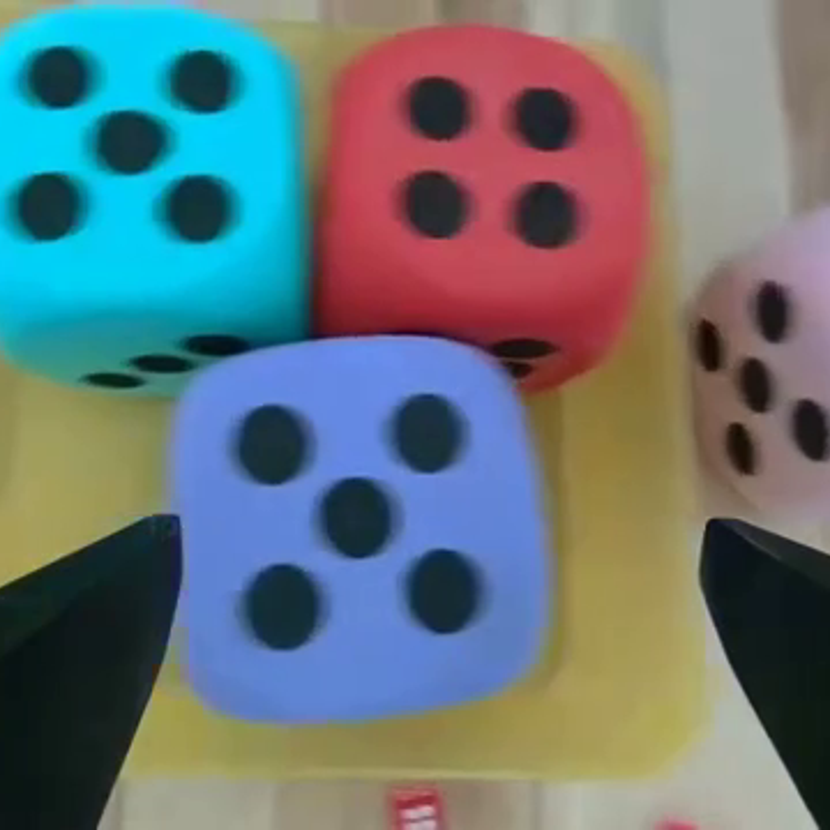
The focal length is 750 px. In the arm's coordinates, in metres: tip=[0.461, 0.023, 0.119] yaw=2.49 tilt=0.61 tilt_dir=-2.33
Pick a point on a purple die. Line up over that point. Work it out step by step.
Purple die: at (356, 485)
Going straight down, the gripper lands at: (412, 561)
Gap right in the picture ~ -0.012 m
Gap up in the picture ~ 0.016 m
Picture right, in the arm's axes = (cos(yaw), sin(yaw)) = (cos(2.49), sin(2.49)) = (-0.795, 0.606)
Picture up, in the arm's axes = (-sin(yaw), cos(yaw)) = (-0.606, -0.795)
Move = gap right * picture right + gap up * picture up = -0.012 * (-0.795, 0.606) + 0.016 * (-0.606, -0.795) = (0.000, -0.020) m
Target = tip + move = (0.461, 0.023) + (0.000, -0.020) = (0.461, 0.003) m
Length of the move = sqrt(0.000**2 + (-0.020)**2) = 0.02000 m
Lined up already (within 0.02 m)? 0.02000 >= 0.02, so no
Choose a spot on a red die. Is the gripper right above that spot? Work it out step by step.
Red die: at (483, 229)
Going straight down, the gripper lands at: (412, 561)
Gap right in the picture ~ 0.016 m
Gap up in the picture ~ 0.074 m
Picture right, in the arm's axes = (cos(yaw), sin(yaw)) = (cos(2.49), sin(2.49)) = (-0.795, 0.606)
Picture up, in the arm's axes = (-sin(yaw), cos(yaw)) = (-0.606, -0.795)
Move = gap right * picture right + gap up * picture up = 0.016 * (-0.795, 0.606) + 0.074 * (-0.606, -0.795) = (-0.058, -0.049) m
Target = tip + move = (0.461, 0.023) + (-0.058, -0.049) = (0.403, -0.026) m
Length of the move = sqrt((-0.058)**2 + (-0.049)**2) = 0.076 m
Lined up (within 0.02 m)? 0.076 >= 0.02, so no
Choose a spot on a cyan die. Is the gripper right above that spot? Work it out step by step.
Cyan die: at (125, 146)
Going straight down, the gripper lands at: (412, 561)
Gap right in the picture ~ -0.064 m
Gap up in the picture ~ 0.091 m
Picture right, in the arm's axes = (cos(yaw), sin(yaw)) = (cos(2.49), sin(2.49)) = (-0.795, 0.606)
Picture up, in the arm's axes = (-sin(yaw), cos(yaw)) = (-0.606, -0.795)
Move = gap right * picture right + gap up * picture up = -0.064 * (-0.795, 0.606) + 0.091 * (-0.606, -0.795) = (-0.004, -0.111) m
Target = tip + move = (0.461, 0.023) + (-0.004, -0.111) = (0.457, -0.088) m
Length of the move = sqrt((-0.004)**2 + (-0.111)**2) = 0.111 m
Lined up (within 0.02 m)? 0.111 >= 0.02, so no
